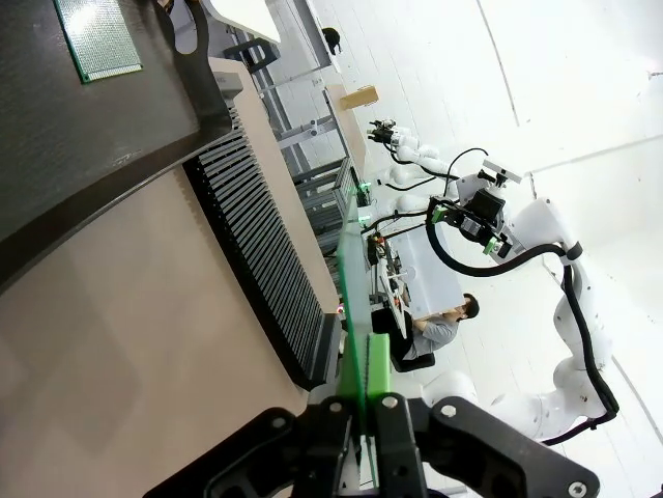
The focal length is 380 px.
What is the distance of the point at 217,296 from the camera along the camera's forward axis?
0.411 meters

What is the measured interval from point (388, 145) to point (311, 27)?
1.164 meters

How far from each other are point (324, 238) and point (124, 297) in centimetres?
224.8

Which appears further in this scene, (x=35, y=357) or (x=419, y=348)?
(x=419, y=348)

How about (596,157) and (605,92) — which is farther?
(596,157)

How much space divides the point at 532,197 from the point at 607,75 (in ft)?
5.969

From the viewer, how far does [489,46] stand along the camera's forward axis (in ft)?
10.838

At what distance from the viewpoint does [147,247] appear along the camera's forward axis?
0.318m

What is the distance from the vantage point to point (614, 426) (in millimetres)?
2297

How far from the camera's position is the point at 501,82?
3466mm

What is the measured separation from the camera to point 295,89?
3.358 m

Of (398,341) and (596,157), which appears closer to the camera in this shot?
(398,341)

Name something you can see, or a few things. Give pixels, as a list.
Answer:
- board (354, 301)

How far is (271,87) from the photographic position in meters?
3.204

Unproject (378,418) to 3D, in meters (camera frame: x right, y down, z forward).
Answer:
(0.014, 0.048, 0.102)

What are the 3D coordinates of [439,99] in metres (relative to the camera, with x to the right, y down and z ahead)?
(1.142, -1.642, 3.640)

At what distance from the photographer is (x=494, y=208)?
24.23 inches

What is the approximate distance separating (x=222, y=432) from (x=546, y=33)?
4.514m
